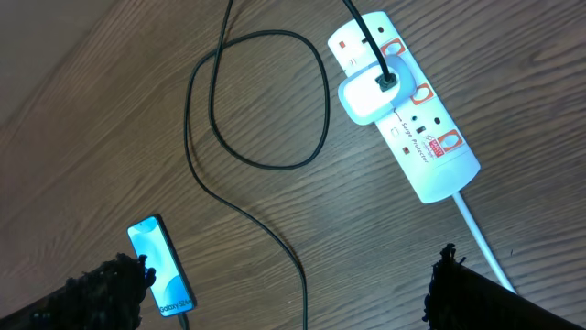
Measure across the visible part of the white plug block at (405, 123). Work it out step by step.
Real size ≈ 20.7 cm
Edges: (343, 25), (451, 196)
Apparent size = sqrt((451 - 343)^2 + (196 - 25)^2) = 202 px
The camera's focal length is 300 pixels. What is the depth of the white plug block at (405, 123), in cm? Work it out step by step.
Distance from the camera = focal length * real size / apparent size = 300 * 20.7 / 202 = 30.7 cm
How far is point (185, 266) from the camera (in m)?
0.461
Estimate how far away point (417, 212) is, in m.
0.330
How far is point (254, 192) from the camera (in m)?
0.403
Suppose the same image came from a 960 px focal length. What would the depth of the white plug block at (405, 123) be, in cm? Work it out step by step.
Distance from the camera = focal length * real size / apparent size = 960 * 20.7 / 202 = 98.4 cm
